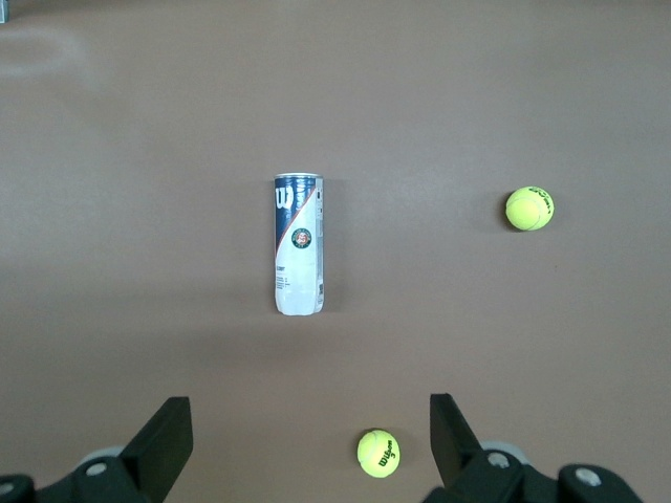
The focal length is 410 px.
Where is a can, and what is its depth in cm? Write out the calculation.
Location: (299, 191)
Endpoints: (299, 173), (299, 314)
Apparent size = 314 - 173 = 141 px
Physical size ~ 20.5 cm
Distance from the camera = focal length * physical size / apparent size = 410 * 20.5 / 141 = 59.6 cm
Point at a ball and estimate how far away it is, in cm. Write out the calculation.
Location: (379, 453)
Endpoints: (358, 453), (399, 453)
Apparent size = 399 - 358 = 41 px
Physical size ~ 6.6 cm
Distance from the camera = focal length * physical size / apparent size = 410 * 6.6 / 41 = 66.0 cm
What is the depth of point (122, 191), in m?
0.660
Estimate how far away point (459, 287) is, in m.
0.656
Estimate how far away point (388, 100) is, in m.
0.640
